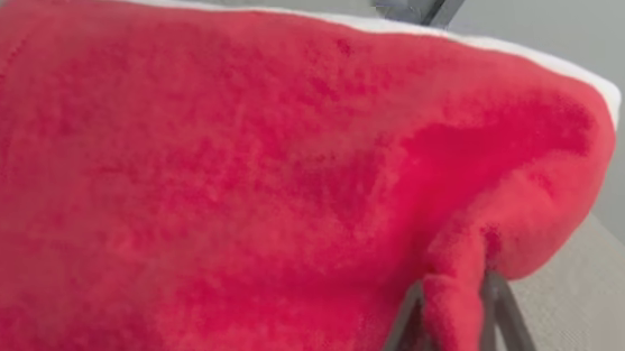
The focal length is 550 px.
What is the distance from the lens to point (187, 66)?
14.3cm

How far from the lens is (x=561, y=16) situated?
0.57 meters

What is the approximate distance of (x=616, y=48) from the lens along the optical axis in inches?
21.51

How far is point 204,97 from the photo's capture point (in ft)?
0.45

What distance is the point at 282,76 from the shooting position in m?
0.14

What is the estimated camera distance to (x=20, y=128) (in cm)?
14.6

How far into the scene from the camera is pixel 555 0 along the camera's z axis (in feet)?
1.86

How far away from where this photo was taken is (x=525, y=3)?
1.941 ft

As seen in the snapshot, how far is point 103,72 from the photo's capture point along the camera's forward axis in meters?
0.15
